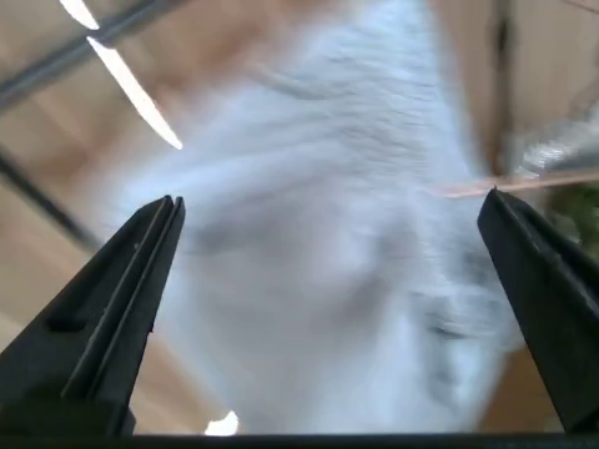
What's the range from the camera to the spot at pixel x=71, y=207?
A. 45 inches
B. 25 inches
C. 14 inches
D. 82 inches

B

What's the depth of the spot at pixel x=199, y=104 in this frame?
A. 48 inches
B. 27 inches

B

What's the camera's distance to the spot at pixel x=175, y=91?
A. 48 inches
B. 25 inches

B

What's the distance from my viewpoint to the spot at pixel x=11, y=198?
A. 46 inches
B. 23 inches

B

